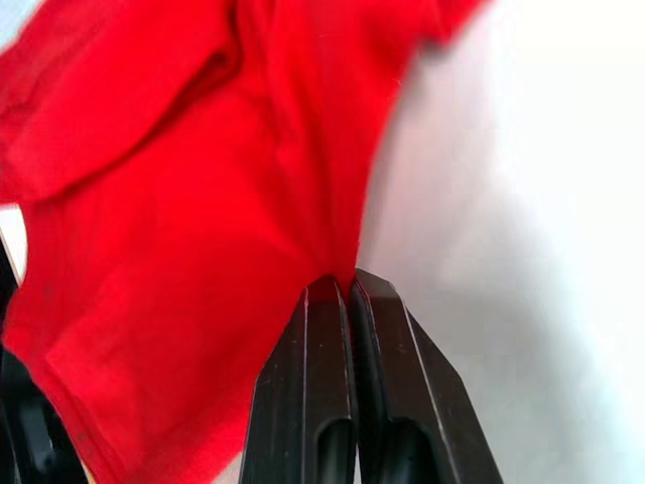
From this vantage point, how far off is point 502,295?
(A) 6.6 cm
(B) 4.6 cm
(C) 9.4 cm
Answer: C
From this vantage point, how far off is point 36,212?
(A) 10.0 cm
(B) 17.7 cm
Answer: B
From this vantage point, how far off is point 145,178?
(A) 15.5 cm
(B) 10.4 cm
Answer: A
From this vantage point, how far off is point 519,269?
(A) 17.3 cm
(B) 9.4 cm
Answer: B
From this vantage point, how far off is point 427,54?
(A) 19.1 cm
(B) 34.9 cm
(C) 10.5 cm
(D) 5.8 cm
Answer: C
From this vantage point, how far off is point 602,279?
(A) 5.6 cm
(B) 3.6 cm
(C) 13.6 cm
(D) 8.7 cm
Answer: D
